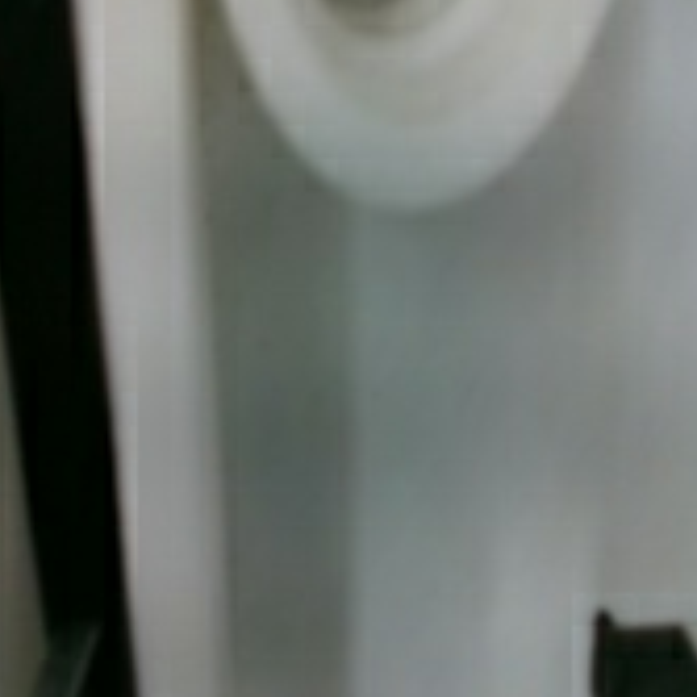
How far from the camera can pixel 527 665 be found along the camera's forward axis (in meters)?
0.106

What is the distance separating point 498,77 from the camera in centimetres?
7.9

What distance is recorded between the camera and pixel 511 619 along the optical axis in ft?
0.341

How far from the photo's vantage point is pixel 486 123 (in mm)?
79
